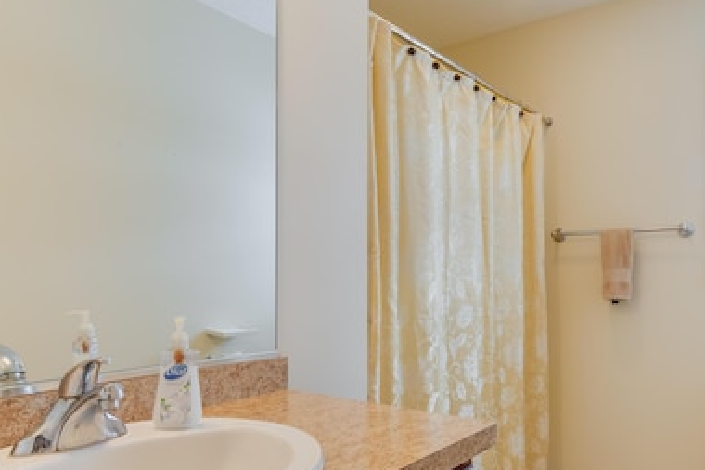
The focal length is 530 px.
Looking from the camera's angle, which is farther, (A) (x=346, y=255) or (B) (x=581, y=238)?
(B) (x=581, y=238)

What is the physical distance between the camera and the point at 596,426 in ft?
7.73

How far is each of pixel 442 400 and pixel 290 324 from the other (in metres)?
0.81

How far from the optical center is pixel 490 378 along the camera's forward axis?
2.10 meters

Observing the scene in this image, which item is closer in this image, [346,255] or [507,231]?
[346,255]

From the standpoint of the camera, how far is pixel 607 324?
235cm

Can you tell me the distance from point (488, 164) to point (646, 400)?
1303mm

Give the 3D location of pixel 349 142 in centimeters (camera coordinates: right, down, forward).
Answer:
(0, -24, 148)

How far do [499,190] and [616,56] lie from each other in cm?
90

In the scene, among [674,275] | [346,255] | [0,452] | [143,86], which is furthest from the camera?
[674,275]

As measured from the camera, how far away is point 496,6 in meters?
2.60

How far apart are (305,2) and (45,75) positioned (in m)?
0.62

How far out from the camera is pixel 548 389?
2450 mm

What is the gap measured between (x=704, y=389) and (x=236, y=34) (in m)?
2.21

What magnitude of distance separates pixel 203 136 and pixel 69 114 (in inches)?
10.2

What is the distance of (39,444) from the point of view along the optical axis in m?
0.82

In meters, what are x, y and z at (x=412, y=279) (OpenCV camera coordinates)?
(0.21, 0.15, 1.79)

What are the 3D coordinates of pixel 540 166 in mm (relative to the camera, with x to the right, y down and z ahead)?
(911, -328, 2491)

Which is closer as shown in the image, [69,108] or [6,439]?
[6,439]

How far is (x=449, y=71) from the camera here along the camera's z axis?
203 centimetres

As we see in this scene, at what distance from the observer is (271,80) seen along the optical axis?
133cm

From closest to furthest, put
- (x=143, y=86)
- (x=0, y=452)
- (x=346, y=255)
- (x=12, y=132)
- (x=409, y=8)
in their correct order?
(x=0, y=452), (x=12, y=132), (x=143, y=86), (x=346, y=255), (x=409, y=8)

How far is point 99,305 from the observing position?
1.06m
